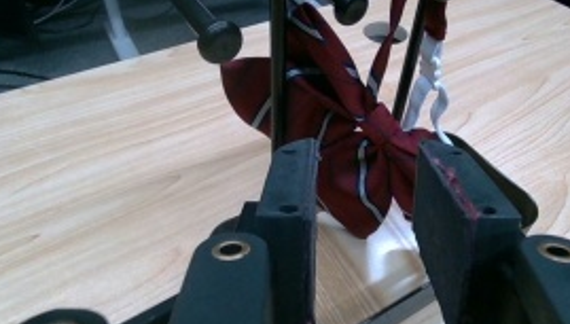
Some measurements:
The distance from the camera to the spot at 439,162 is 9.2 centimeters.
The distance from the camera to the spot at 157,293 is 28.4 centimeters.
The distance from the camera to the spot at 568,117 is 39.4 centimeters.
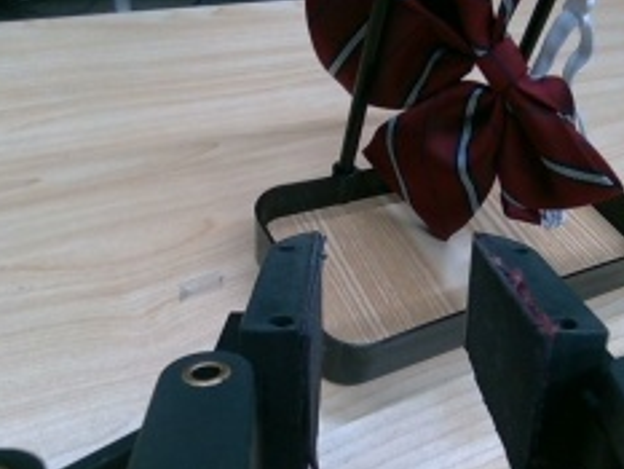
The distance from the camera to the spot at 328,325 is 25.3 centimeters.
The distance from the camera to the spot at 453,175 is 25.6 centimeters.
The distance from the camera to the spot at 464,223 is 27.9 centimeters.
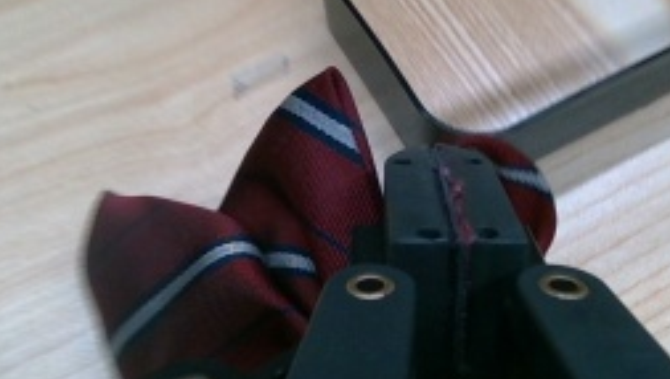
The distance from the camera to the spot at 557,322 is 6.5 centimeters.
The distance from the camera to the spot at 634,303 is 15.3 centimeters.
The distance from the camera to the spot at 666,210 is 16.4 centimeters.
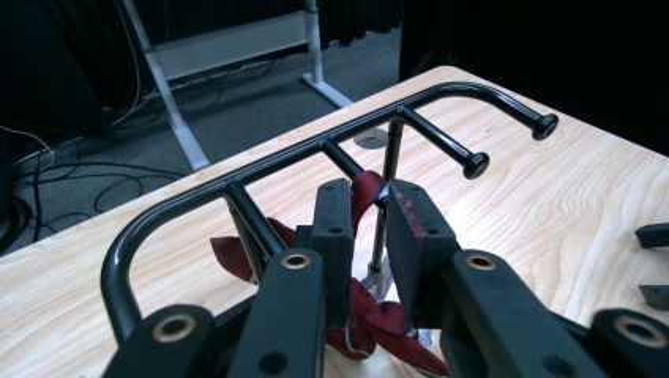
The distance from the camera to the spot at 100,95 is 162.7 centimeters.
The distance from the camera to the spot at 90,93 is 125.1 centimeters.
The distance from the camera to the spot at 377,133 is 46.6 centimeters.
